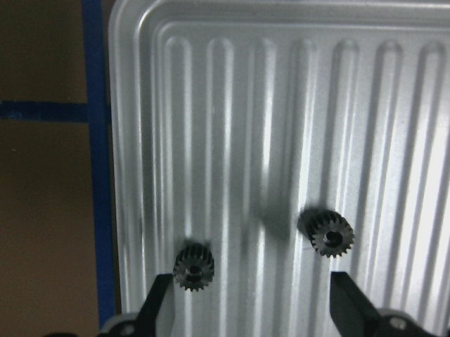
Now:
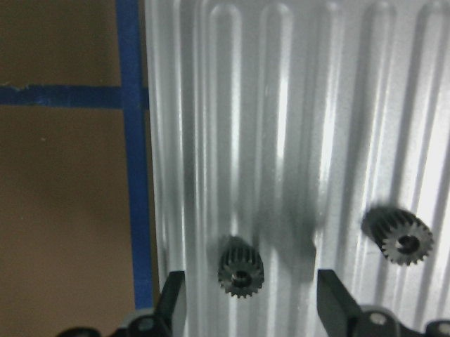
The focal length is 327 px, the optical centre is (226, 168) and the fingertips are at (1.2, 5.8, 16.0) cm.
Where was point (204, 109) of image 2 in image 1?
[161, 123]
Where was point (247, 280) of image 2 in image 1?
[199, 274]
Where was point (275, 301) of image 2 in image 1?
[226, 295]
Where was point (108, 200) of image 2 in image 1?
[74, 204]
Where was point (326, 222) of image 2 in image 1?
[267, 222]
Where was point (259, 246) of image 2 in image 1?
[211, 244]
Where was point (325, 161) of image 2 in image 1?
[265, 170]
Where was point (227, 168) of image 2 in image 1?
[181, 175]
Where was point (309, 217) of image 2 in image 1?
[253, 218]
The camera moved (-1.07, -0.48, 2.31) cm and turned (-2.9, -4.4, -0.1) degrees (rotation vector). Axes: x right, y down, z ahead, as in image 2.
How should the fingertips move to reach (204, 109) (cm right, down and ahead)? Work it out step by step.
In image 1: (161, 123)
Lens distortion: small
Without the rotation = (161, 123) rotated by (2.9, 4.4, 0.1) degrees = (186, 107)
Shift in x = 186 - 204 = -18 px
Pixels from centre = 186 - 226 = -40 px
Depth = (focal length · move right - pixels from centre · move ahead) / shift = (327 · (-1.07) - (-40) · 2.31) / (-18) = (-349.89 - (-92.4)) / (-18) = -257.49 / (-18) = 14.3 cm
Right of the camera = (x - centre x) · depth / focal length = (204 - 226) · 14.3 / 327 = -1.0 cm
Down from the camera = (y - centre y) · depth / focal length = (109 - 168) · 14.3 / 327 = -2.6 cm
From the fingertips = (right, down, depth) - fingertips = (-1.0, -2.6, 14.3) - (1.2, 5.8, 16.0) = (-2.2, -8.4, -1.7) cm
Between the fingers? no
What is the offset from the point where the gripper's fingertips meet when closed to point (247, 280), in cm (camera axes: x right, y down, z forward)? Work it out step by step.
In image 1: (199, 274)
Lens distortion: small
Without the rotation = (199, 274) rotated by (2.9, 4.4, 0.1) degrees = (224, 256)
Shift in y = 256 - 280 = -24 px
Pixels from centre = 256 - 168 = 88 px
Depth = (focal length · move down - pixels from centre · move ahead) / shift = (327 · (-0.48) - 88 · 2.31) / (-24) = (-156.96 - 203.28) / (-24) = -360.24 / (-24) = 15.0 cm
Right of the camera = (x - centre x) · depth / focal length = (247 - 226) · 15.0 / 327 = 1.0 cm
Down from the camera = (y - centre y) · depth / focal length = (280 - 168) · 15.0 / 327 = 5.1 cm
From the fingertips = (right, down, depth) - fingertips = (1.0, 5.1, 15.0) - (1.2, 5.8, 16.0) = (-0.2, -0.7, -1.0) cm
Between the fingers? yes
